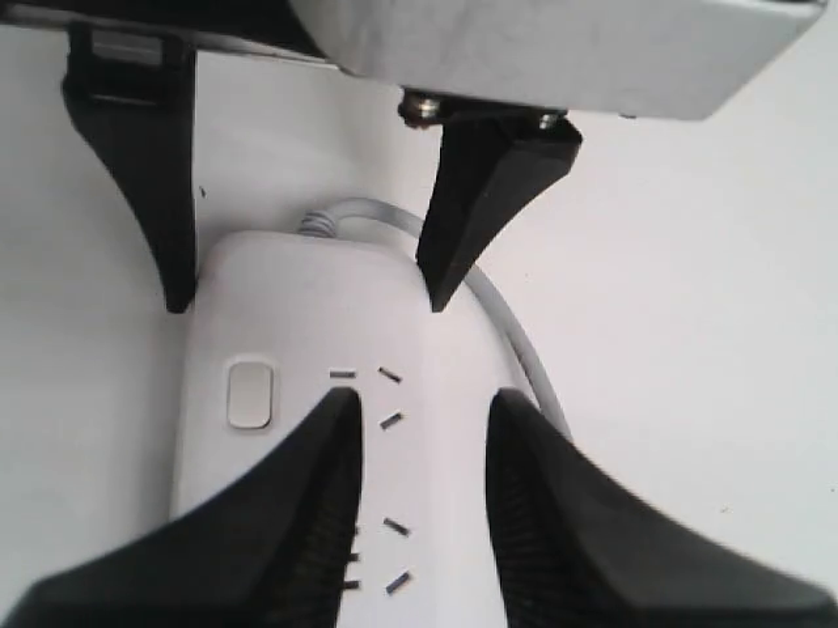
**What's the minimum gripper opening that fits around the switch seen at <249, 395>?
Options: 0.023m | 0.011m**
0.011m

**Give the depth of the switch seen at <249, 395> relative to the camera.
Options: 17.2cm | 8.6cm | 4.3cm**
17.2cm

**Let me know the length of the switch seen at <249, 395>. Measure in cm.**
1.7cm.

